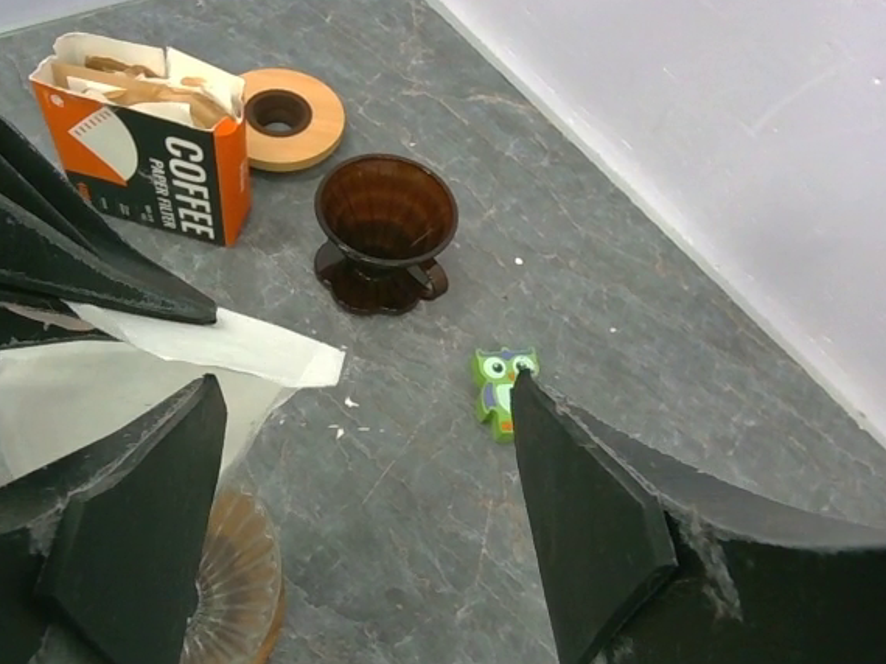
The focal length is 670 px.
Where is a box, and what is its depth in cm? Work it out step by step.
Location: (142, 109)
Opposite edges: (39, 104), (247, 160)
Span in the image = √((247 - 39)² + (160 - 104)²) = 215 px
Actual span ≈ 14.7 cm
Depth = focal length × actual span / span in the image = 670 × 14.7 / 215 = 45.8 cm
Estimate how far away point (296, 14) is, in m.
0.724
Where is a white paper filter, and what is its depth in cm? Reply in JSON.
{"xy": [73, 389], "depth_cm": 19.2}
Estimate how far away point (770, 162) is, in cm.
54.9
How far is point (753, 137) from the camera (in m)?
0.552
